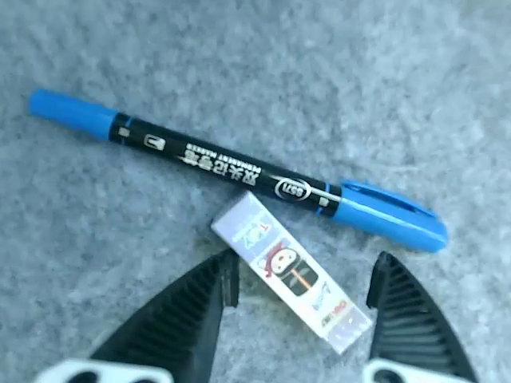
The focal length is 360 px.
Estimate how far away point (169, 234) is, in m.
0.126
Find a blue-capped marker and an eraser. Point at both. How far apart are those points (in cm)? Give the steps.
Blue-capped marker: pixel (231, 171), depth: about 11.8 cm
Eraser: pixel (291, 272), depth: about 11.6 cm
Offset across the image: about 3.8 cm
Depth offset = 11.8 - 11.6 = 0.2 cm
Straight-line distance = sqrt(offset across the image^2 + depth offset^2) = sqrt(3.8^2 + 0.2^2) = 3.8 cm
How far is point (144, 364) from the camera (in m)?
0.077
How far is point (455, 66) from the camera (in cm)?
13.0
